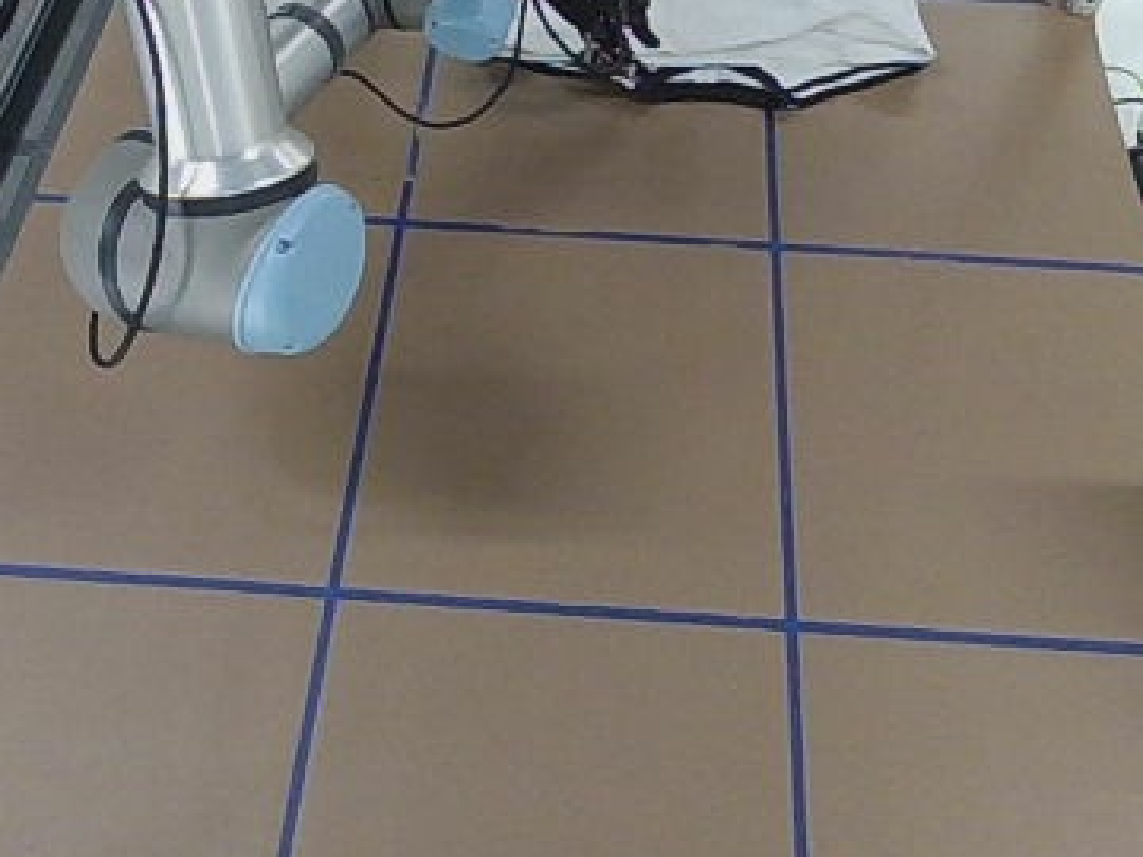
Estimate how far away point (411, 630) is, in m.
1.01
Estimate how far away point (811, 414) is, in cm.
112.5
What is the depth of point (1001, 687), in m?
0.98
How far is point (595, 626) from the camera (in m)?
1.01
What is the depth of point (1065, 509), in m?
1.07
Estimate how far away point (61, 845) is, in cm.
91.0
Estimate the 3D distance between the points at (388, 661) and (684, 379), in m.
0.38
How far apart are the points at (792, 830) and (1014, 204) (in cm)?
69.3
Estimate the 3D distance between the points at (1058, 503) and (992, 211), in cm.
33.9
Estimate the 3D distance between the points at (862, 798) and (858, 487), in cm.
26.9
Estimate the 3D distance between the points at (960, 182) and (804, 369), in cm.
31.4
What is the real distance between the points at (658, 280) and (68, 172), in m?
0.66
